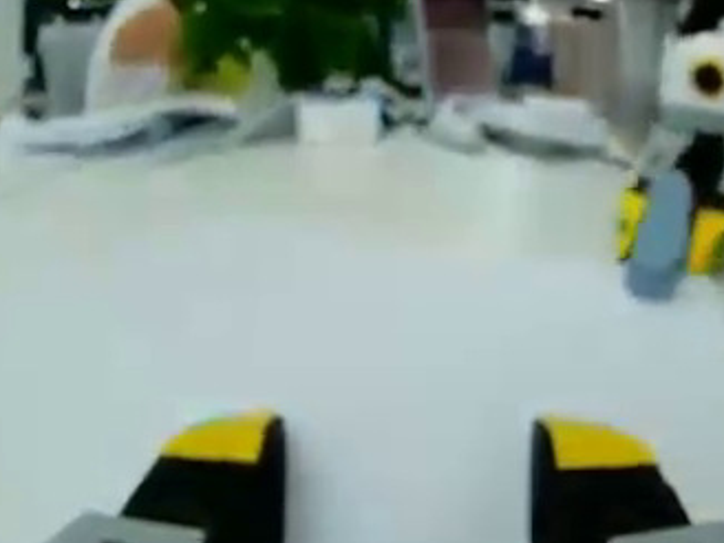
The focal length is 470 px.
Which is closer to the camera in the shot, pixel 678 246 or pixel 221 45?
pixel 678 246

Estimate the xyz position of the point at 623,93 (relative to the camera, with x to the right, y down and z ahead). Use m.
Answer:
(3.406, -2.272, 5.179)

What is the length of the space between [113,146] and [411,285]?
17.85 inches

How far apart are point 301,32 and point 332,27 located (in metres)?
0.037

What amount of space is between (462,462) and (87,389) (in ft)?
0.406

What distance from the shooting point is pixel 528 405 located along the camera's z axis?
0.139 meters

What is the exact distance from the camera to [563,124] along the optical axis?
2.227 feet

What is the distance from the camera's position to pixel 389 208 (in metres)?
0.322

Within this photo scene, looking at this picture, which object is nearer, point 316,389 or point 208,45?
point 316,389

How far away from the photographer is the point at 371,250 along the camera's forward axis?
0.255 meters

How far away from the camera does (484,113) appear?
681 millimetres

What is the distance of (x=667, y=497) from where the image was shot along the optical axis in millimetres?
69

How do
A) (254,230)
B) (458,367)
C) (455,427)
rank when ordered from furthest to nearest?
1. (254,230)
2. (458,367)
3. (455,427)

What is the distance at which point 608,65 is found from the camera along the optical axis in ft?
17.146

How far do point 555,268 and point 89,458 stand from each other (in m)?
0.221

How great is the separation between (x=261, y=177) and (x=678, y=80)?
0.338 meters

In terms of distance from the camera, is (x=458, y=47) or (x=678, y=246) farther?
(x=458, y=47)

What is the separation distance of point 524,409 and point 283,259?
0.487ft

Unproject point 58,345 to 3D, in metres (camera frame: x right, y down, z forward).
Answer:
(-0.123, 0.034, 0.161)

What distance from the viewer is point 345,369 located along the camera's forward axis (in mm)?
160

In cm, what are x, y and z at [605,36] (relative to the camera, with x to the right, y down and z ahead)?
(320.1, -307.3, 508.7)

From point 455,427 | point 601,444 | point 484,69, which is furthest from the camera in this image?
point 484,69

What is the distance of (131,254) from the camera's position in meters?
0.245
